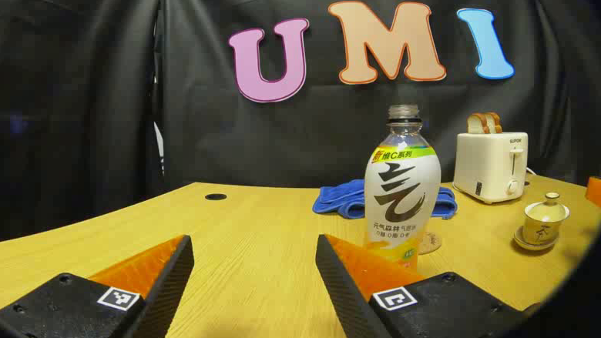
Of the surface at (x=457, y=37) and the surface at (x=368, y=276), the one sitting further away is the surface at (x=457, y=37).
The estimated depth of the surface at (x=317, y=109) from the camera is 761mm.
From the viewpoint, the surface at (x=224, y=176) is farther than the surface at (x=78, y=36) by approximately 447mm.
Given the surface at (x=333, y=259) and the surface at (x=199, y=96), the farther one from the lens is the surface at (x=199, y=96).
